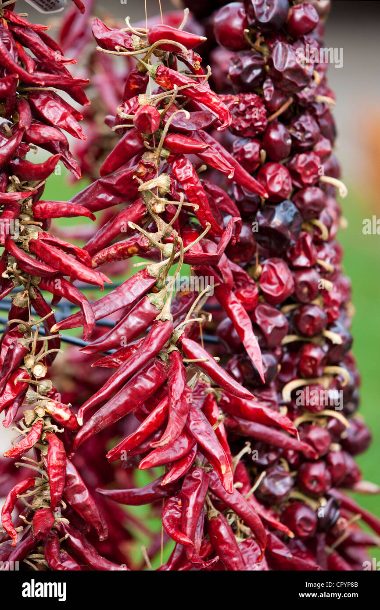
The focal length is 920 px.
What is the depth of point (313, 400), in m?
0.892
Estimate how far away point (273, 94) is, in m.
0.808
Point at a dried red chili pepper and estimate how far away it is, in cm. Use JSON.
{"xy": [125, 399], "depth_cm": 69.6}
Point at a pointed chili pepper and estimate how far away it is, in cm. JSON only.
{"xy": [116, 298], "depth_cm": 70.2}
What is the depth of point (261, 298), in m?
0.846
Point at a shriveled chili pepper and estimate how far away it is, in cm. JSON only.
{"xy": [133, 364], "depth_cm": 68.6}
